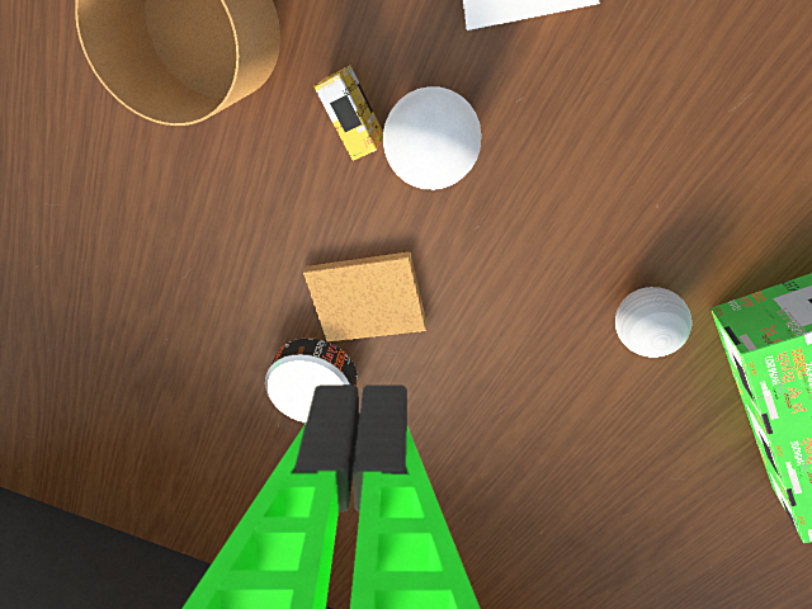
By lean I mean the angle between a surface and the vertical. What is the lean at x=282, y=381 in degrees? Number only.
90
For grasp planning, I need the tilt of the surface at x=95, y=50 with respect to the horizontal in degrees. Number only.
90
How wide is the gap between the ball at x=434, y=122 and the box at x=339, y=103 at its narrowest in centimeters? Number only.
0.5
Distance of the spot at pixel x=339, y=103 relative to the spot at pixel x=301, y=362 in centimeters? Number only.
23.4
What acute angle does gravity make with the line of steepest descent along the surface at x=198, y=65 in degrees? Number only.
90
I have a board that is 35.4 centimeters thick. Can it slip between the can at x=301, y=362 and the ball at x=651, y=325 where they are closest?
no
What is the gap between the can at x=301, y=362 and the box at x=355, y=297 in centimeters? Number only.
0.5
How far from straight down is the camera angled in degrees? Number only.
32
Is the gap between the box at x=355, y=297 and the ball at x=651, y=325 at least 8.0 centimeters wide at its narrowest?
yes
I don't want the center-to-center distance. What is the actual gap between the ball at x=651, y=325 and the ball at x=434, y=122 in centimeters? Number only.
16.9
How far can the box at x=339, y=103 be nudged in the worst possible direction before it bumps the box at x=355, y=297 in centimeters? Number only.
9.4
